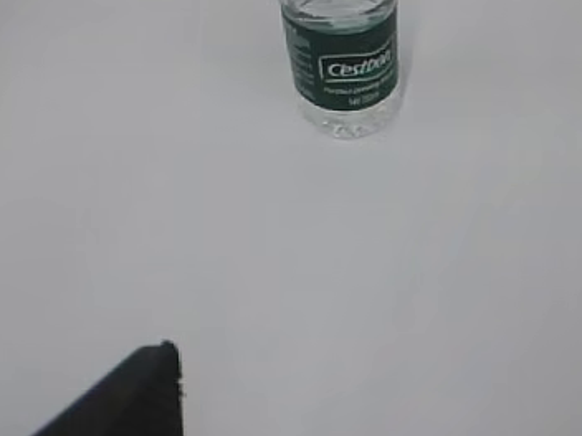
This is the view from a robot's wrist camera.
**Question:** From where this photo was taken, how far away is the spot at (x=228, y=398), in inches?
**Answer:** It's roughly 14.5 inches from the lens.

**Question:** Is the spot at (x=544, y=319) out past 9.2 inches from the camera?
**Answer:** yep

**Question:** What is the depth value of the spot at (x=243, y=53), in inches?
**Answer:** Roughly 19.8 inches from the viewpoint.

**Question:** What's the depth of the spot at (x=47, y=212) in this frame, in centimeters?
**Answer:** 44.6 centimeters or so.

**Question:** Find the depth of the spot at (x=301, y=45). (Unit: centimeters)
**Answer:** It's about 40.8 centimeters away.

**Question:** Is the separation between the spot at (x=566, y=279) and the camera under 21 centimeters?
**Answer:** nope

